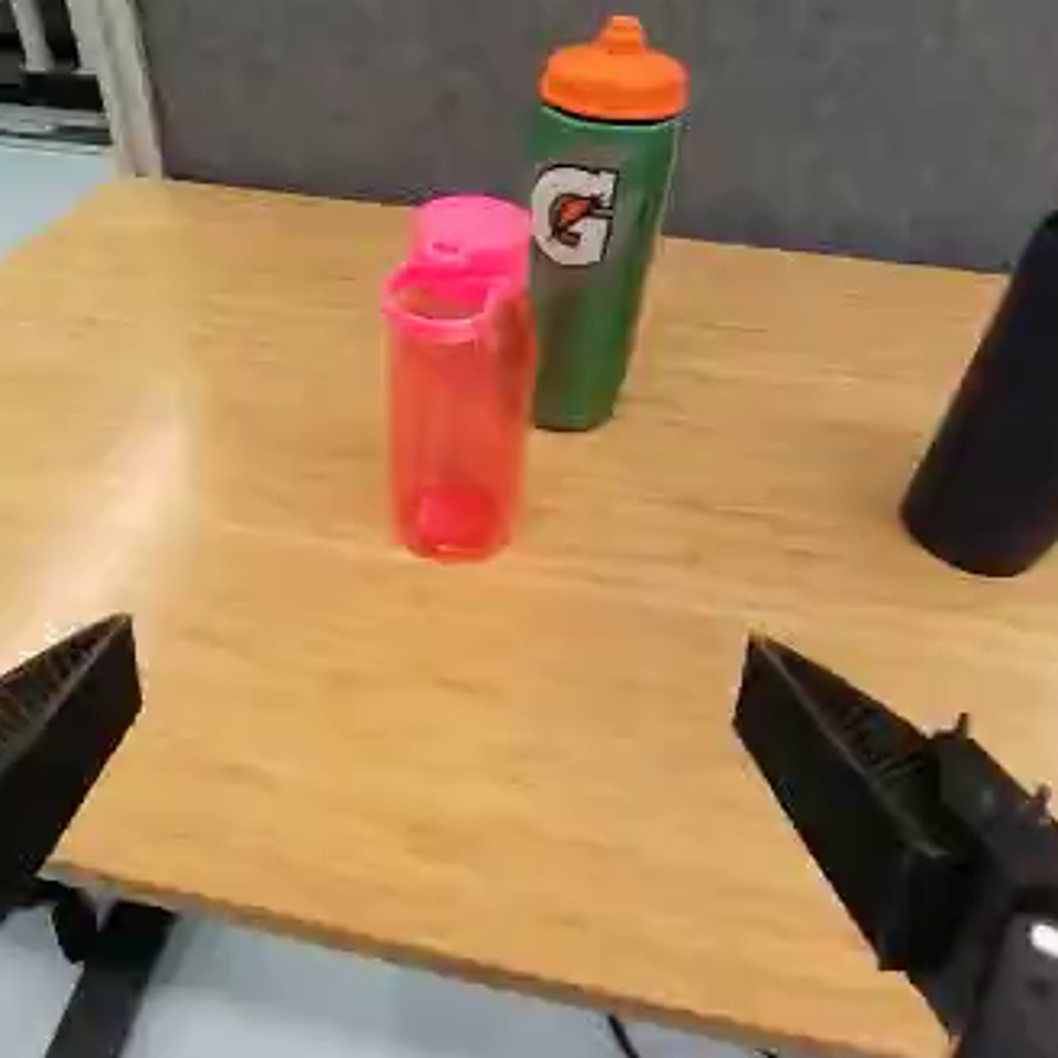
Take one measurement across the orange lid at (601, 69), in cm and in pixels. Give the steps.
Physical span ≈ 6.3 cm
Opposite edges: (546, 69), (682, 69)
Span in the image = 682 - 546 = 136 px
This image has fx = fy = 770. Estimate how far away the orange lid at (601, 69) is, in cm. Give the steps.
Distance = focal length × physical span / span in the image = 770 × 6.3 / 136 = 35.7 cm
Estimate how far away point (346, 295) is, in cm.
60.0
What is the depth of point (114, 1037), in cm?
80.2
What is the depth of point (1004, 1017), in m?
0.093
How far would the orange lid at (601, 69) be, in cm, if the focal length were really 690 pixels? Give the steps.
Distance = focal length × physical span / span in the image = 690 × 6.3 / 136 = 32.0 cm
